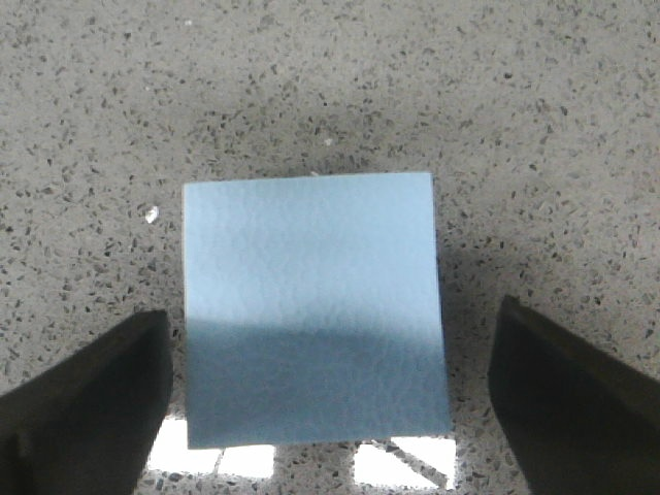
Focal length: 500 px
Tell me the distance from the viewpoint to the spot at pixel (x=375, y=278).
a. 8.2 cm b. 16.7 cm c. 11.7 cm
c

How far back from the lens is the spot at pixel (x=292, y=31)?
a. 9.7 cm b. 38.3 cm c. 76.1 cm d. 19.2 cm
d

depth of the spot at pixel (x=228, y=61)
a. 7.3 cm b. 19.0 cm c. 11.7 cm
b

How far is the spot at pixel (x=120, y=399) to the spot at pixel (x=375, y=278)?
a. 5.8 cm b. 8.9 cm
a

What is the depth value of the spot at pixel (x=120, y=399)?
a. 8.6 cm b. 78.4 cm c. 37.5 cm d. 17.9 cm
a

